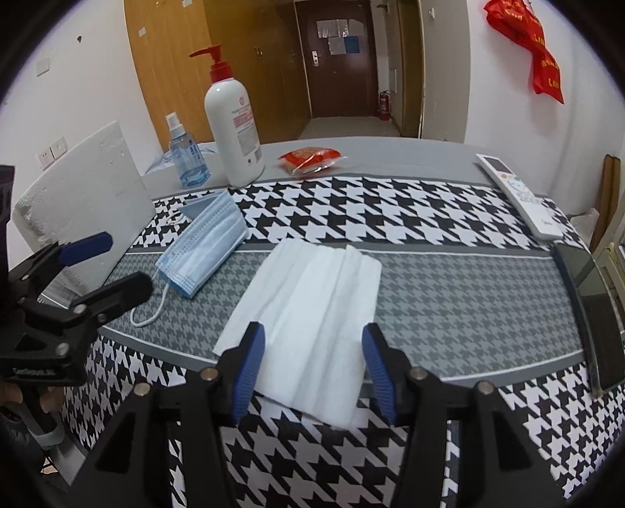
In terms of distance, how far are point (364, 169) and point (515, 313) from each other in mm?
240

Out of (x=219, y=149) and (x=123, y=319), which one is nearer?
(x=123, y=319)

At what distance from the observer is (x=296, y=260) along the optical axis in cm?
18.7

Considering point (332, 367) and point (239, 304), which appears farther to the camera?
point (239, 304)

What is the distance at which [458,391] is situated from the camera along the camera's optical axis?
6.6 centimetres

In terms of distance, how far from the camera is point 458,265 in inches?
6.66

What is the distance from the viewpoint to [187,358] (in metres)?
0.146

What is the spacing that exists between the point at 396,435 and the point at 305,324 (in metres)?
0.088

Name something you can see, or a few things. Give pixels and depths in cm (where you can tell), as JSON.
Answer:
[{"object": "houndstooth-patterned cloth", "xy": [449, 219], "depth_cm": 20.7}, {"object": "folded white tissue", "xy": [316, 313], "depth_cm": 15.2}, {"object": "white pump bottle", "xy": [234, 129], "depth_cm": 24.1}, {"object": "red snack packet", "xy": [313, 158], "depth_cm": 27.5}, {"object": "white remote control", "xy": [520, 195]}, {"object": "small blue spray bottle", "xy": [188, 156], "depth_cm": 30.2}]

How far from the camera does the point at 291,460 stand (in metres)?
0.097

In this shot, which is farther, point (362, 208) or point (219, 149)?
point (219, 149)

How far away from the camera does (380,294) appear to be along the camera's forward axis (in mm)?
163

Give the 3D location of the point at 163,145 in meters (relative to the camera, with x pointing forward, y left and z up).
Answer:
(1.254, 1.028, 0.827)

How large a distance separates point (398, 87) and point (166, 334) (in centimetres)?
308.7

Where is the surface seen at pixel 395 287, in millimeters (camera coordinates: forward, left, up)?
(165, -60, -15)

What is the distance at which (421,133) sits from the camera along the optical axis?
63.65 inches

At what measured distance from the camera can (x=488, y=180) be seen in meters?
0.253

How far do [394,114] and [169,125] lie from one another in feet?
10.428
